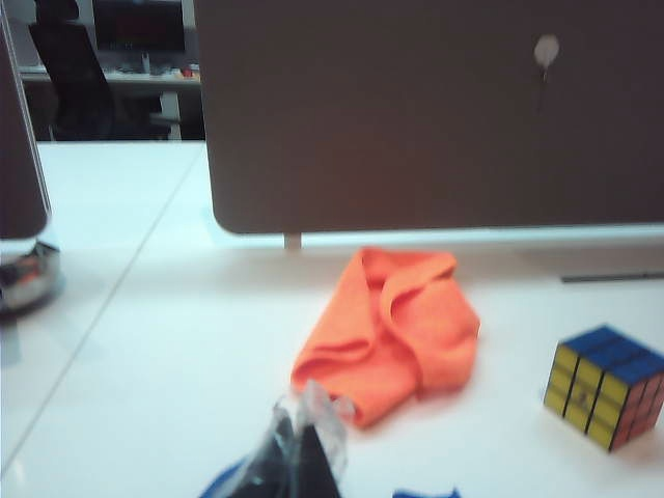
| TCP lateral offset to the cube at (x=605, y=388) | right by 19.0 centimetres |
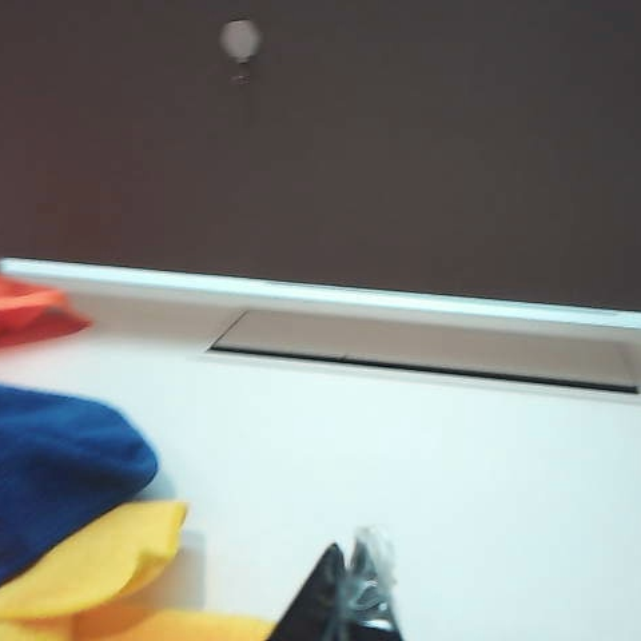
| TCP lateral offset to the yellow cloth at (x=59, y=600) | left by 13.7 centimetres |
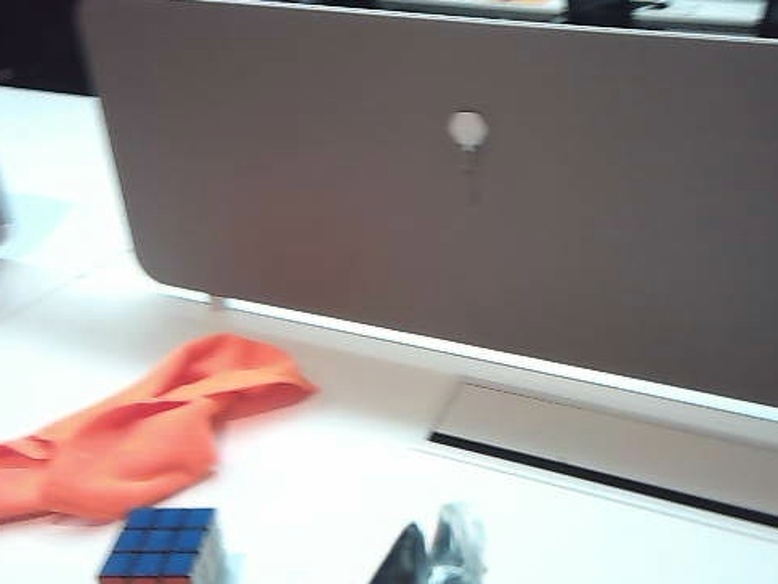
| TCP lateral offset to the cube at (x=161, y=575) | left by 20.4 centimetres |
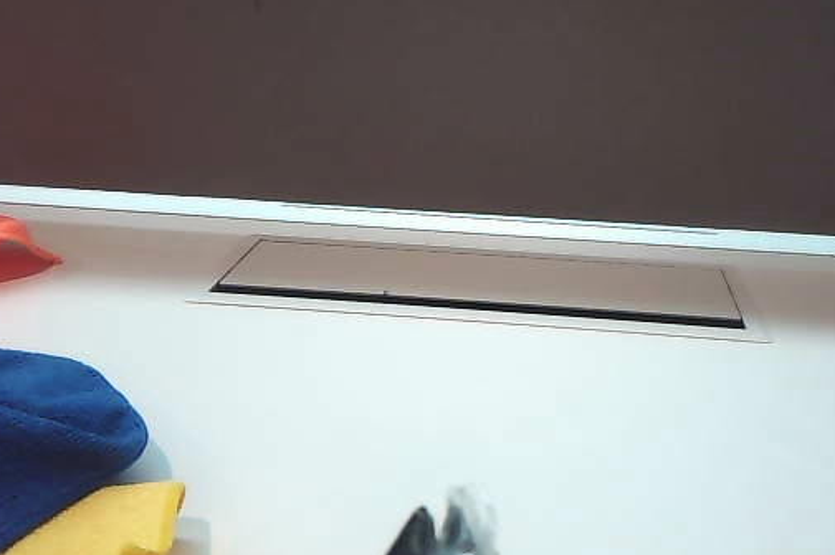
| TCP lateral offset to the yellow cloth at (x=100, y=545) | left by 14.1 centimetres |
